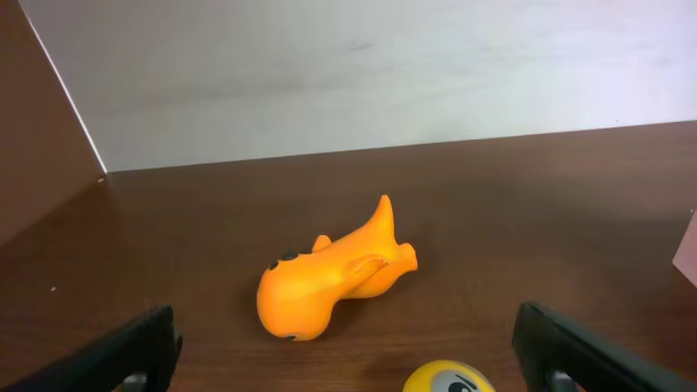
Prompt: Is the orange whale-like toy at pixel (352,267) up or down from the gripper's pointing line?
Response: down

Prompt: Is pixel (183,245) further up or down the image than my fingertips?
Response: up

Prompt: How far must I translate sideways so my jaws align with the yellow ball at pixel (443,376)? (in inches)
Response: 2.1in right

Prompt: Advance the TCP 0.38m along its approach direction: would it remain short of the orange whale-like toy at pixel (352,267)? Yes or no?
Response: no

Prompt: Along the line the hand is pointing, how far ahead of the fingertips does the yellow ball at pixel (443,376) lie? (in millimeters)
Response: roughly 60mm

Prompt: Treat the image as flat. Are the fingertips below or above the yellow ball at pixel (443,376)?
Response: above

